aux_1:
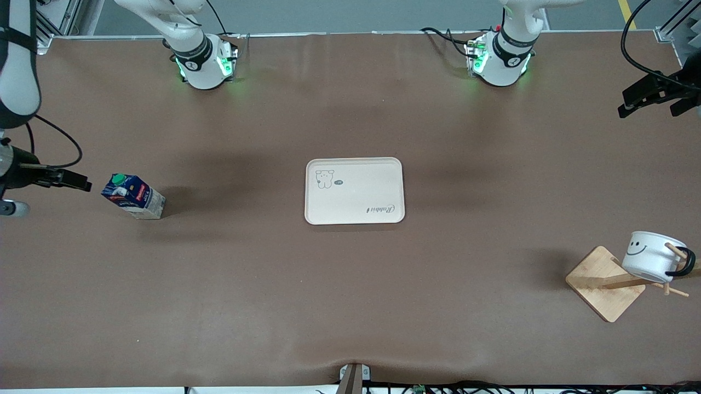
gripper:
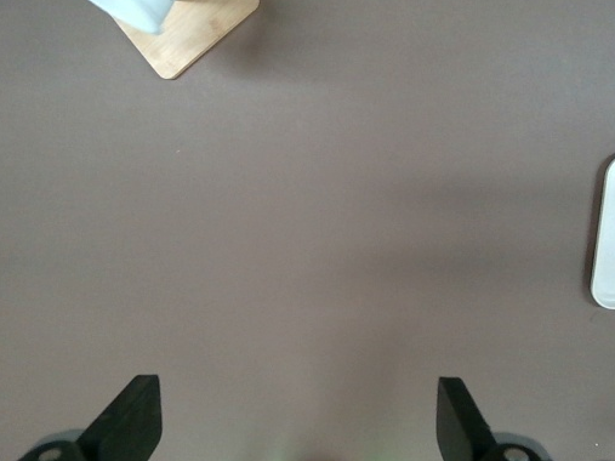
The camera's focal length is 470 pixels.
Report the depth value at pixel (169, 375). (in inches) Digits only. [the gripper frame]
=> 27.9
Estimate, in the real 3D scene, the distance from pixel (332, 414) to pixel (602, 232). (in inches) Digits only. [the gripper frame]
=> 18.3
